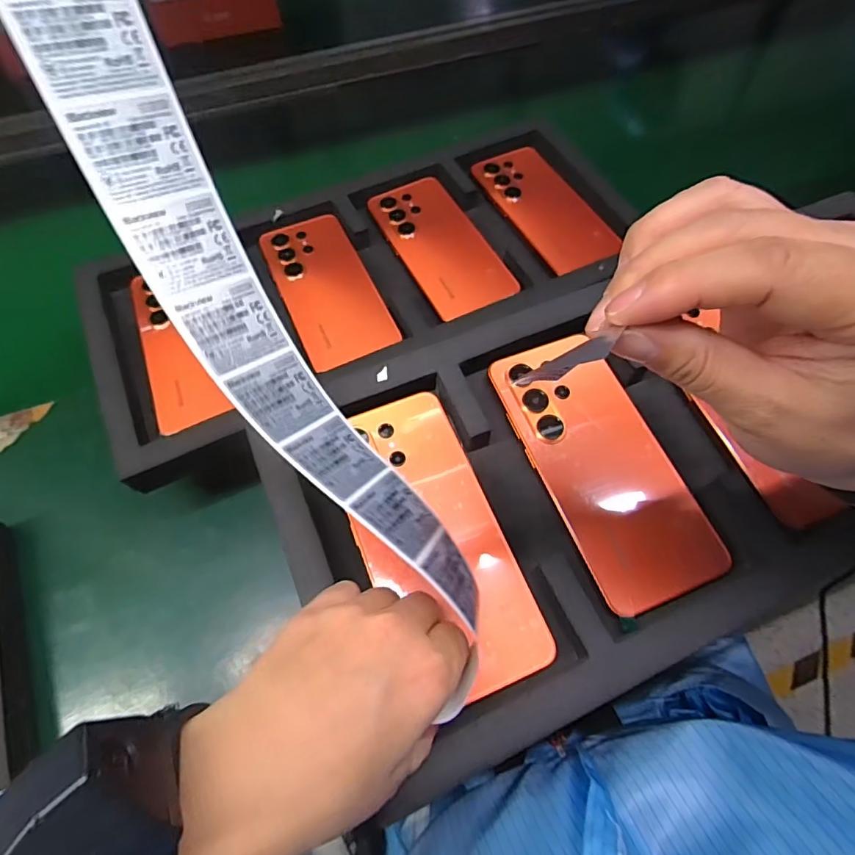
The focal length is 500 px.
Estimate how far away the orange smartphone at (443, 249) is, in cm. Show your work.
Edges: (400, 186), (483, 307)
Actual span across the view ≈ 13.5 cm
Apparent span = √((483 - 400)² + (307 - 186)²) = 147 px
Distance = focal length · actual span / apparent span = 500 · 13.5 / 147 = 45.9 cm
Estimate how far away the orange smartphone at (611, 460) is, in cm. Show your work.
Edges: (544, 344), (680, 596)
Actual span across the view ≈ 17.4 cm
Apparent span = √((680 - 544)² + (596 - 344)²) = 286 px
Distance = focal length · actual span / apparent span = 500 · 17.4 / 286 = 30.4 cm
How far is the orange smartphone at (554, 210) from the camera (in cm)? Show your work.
Edges: (500, 154), (594, 263)
Actual span across the view ≈ 13.9 cm
Apparent span = √((594 - 500)² + (263 - 154)²) = 144 px
Distance = focal length · actual span / apparent span = 500 · 13.9 / 144 = 48.3 cm
